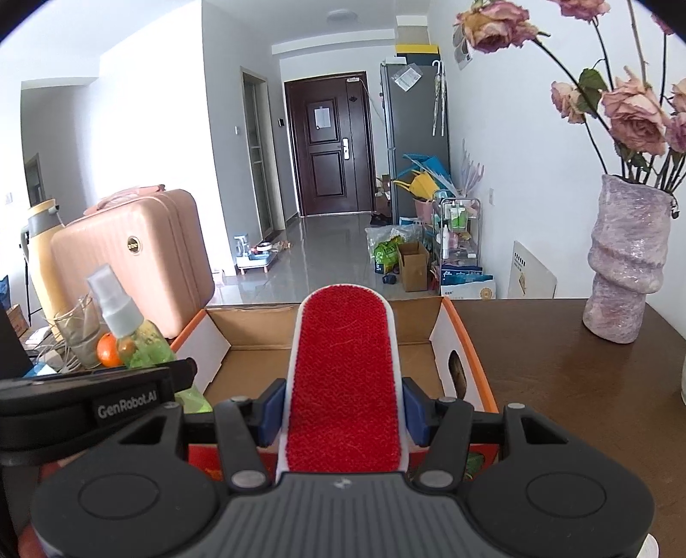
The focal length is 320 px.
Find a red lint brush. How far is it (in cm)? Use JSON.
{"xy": [343, 378], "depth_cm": 13.1}
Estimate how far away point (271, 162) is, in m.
3.603
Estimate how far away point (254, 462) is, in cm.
6.2
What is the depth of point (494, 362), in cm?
37.1
